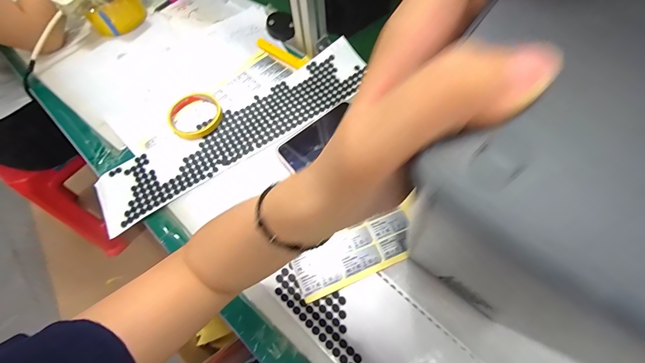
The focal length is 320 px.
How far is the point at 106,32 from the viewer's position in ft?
2.185

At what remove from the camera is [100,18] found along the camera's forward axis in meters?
0.640

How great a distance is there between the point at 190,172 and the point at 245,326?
0.245 m

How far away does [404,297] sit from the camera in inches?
15.21

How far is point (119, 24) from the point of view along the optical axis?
65.7 cm

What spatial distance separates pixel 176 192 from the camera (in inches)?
18.74

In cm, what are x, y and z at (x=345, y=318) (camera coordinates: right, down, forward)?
(2.8, 16.6, 38.3)

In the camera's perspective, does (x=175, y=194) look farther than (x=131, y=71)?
No

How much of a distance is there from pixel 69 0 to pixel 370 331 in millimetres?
790

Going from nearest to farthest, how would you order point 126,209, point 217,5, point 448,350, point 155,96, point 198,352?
point 448,350, point 126,209, point 155,96, point 217,5, point 198,352

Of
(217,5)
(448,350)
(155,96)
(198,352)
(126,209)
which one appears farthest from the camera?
(198,352)

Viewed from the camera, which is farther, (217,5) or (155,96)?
(217,5)

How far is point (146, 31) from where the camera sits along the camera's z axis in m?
0.659

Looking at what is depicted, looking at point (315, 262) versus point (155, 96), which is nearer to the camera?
point (315, 262)

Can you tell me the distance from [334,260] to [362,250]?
0.040 m

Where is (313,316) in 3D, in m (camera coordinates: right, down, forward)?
(-0.011, 0.163, 0.383)

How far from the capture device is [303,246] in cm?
20.2

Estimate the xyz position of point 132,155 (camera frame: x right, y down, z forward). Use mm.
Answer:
(-312, -43, 521)

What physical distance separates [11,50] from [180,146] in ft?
1.508

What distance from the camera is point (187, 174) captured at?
0.493 meters

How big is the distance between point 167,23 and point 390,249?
24.76 inches

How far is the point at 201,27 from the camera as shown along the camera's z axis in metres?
0.630
